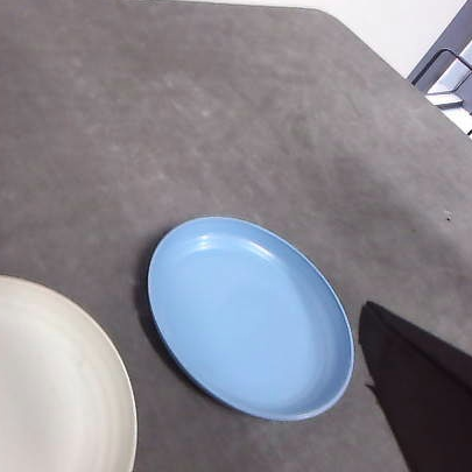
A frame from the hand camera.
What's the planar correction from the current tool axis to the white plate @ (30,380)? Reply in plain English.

9.7 centimetres left and 18.7 centimetres down in the gripper's own frame.

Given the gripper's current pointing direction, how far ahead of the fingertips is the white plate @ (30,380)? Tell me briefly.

Looks like 20.2 centimetres.

